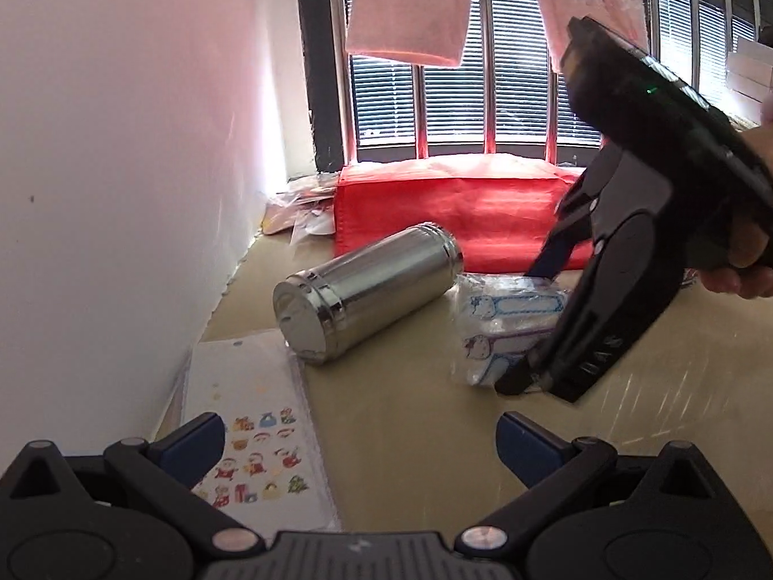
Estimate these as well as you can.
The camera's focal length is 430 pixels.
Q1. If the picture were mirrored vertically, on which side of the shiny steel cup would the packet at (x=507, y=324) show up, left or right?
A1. right

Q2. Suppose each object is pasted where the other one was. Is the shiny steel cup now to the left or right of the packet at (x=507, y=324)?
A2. right

